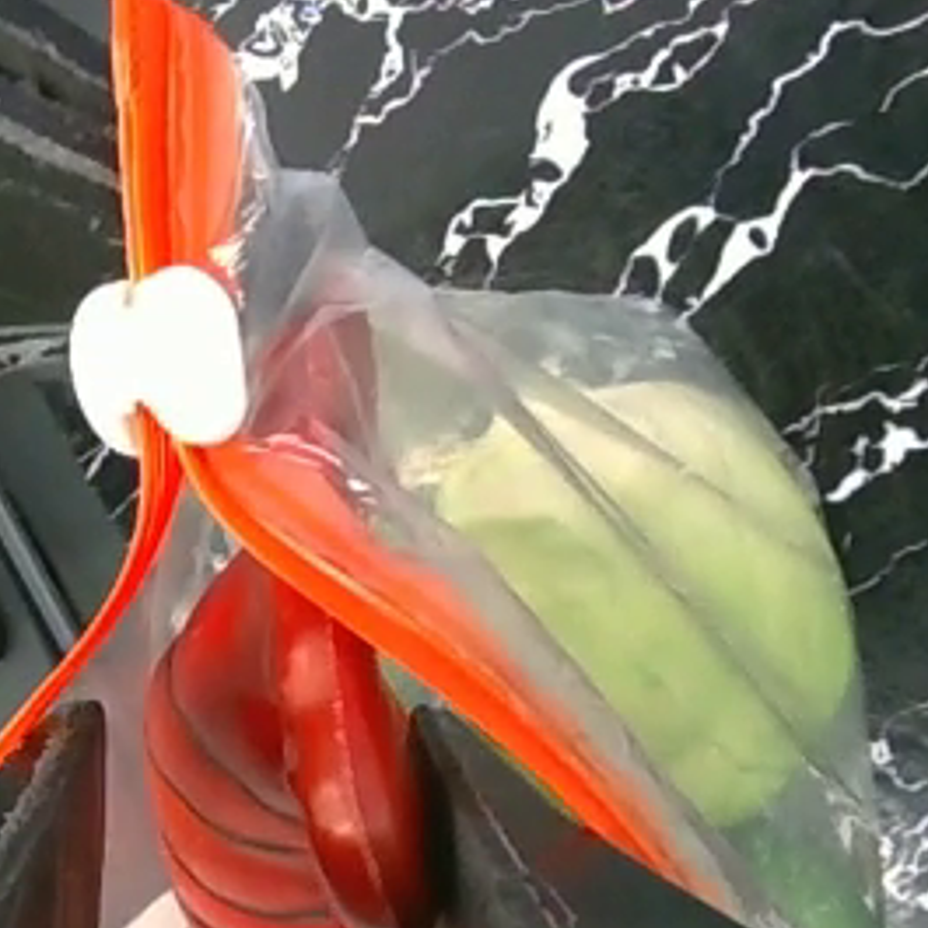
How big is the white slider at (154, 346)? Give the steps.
Actual size ~ 1.4 cm
Edges: (146, 277), (165, 430)
Size in the image = sqrt((165 - 146)**2 + (430 - 277)**2) = 154 px
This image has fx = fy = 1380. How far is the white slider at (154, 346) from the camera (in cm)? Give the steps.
Distance = focal length * actual size / size in the image = 1380 * 1.4 / 154 = 12.5 cm
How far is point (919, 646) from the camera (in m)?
0.35
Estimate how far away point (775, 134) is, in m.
0.37
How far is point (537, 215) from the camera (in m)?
0.39
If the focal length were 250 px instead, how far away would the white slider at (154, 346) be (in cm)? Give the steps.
Distance = focal length * actual size / size in the image = 250 * 1.4 / 154 = 2.3 cm
